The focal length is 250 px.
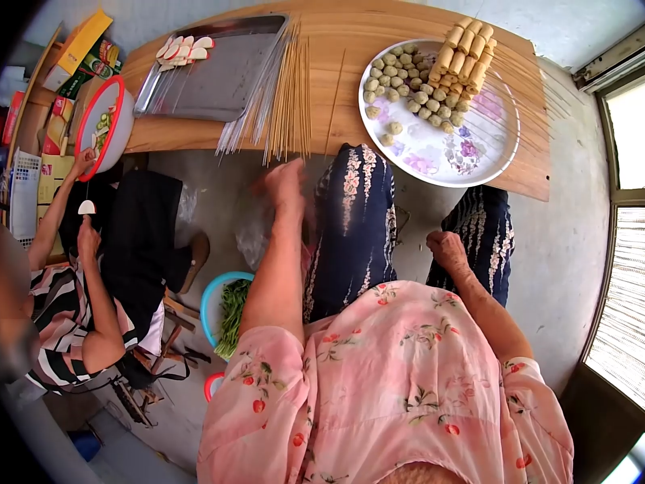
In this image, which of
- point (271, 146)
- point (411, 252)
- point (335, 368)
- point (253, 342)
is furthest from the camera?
point (411, 252)

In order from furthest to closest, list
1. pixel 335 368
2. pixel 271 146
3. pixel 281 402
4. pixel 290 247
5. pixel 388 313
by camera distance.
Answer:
1. pixel 271 146
2. pixel 290 247
3. pixel 388 313
4. pixel 335 368
5. pixel 281 402

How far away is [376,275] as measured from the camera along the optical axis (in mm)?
383

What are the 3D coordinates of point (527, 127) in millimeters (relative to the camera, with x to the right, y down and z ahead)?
(445, -254, 362)

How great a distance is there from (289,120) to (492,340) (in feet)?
1.812

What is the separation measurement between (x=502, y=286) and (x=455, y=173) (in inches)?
9.88

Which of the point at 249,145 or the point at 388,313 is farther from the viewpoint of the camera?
the point at 249,145

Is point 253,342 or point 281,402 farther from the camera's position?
point 253,342

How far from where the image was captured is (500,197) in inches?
18.02

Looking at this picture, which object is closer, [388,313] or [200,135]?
[388,313]

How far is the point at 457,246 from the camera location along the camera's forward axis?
0.429 meters

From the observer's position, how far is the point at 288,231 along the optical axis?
377 mm

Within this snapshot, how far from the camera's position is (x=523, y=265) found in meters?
0.697

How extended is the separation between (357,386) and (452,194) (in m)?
0.725

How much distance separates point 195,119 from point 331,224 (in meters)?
0.486

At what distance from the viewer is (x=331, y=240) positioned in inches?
14.08

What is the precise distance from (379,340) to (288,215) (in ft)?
0.744

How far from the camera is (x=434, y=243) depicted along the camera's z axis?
1.590ft

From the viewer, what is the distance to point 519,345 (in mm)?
254

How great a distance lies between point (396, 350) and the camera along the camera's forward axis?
25.5 centimetres

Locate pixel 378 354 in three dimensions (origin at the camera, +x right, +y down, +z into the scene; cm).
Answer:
(6.0, 12.4, 24.9)

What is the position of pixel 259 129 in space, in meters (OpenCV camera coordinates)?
(-0.144, -0.245, 0.496)

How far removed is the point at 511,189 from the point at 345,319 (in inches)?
17.60
